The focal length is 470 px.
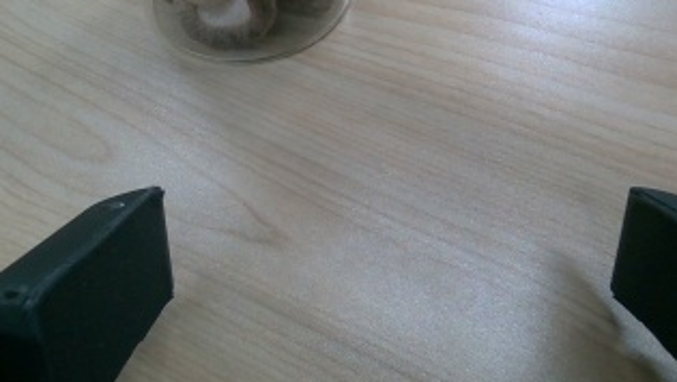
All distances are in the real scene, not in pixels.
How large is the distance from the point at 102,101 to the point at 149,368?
0.072m

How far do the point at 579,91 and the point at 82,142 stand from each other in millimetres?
133

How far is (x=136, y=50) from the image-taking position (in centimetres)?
13.5

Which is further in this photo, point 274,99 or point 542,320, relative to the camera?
point 274,99

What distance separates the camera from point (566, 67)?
0.423 feet

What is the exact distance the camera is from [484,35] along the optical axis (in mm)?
135

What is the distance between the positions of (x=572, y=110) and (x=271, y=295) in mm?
91

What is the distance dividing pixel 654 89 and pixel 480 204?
2.52 inches

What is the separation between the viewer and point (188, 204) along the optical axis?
0.367ft

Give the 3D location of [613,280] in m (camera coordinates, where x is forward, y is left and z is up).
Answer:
(0.096, -0.057, -0.018)

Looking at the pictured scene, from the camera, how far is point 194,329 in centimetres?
9.8

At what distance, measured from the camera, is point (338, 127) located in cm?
12.1

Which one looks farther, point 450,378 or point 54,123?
point 54,123

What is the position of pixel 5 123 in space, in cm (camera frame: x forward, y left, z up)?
(12.4, 8.8, 1.8)

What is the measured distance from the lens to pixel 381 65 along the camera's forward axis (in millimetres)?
131

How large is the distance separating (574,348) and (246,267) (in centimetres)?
7.1

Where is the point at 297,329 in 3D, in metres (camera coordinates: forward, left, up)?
(0.098, 0.008, -0.028)

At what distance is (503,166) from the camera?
0.114 meters

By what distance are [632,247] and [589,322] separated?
26mm

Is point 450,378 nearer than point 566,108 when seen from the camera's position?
Yes

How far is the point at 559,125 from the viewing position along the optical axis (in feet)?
0.393
